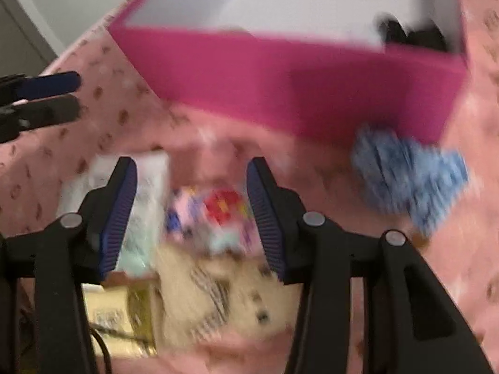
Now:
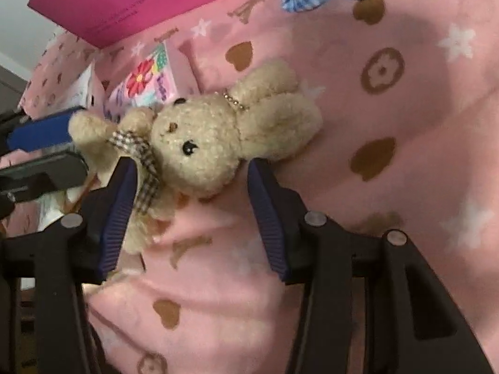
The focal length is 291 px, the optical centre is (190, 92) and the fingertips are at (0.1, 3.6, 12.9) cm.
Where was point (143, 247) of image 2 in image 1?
[182, 346]
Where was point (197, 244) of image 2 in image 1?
[233, 360]
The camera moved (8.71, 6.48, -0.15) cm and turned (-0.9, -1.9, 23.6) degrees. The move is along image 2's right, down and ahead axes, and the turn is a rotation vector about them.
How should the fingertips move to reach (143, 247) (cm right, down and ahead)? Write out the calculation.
In image 1: (182, 346)
Lens distortion: too large to triangulate
Estimated depth ≈ 12.8 cm
Right of the camera ≈ -2.4 cm
Down from the camera ≈ 7.7 cm
Offset = (right, down, depth) − fingertips = (-2.4, 7.7, 12.8) − (0.1, 3.6, 12.9) = (-2.5, 4.1, -0.1) cm
Would closing now pinch that exact spot? no
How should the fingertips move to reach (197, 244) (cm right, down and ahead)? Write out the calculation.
In image 1: (233, 360)
Lens distortion: too large to triangulate
Estimated depth ≈ 12.2 cm
Right of the camera ≈ 0.3 cm
Down from the camera ≈ 7.1 cm
Offset = (right, down, depth) − fingertips = (0.3, 7.1, 12.2) − (0.1, 3.6, 12.9) = (0.2, 3.5, -0.7) cm
Would closing now pinch that exact spot? no
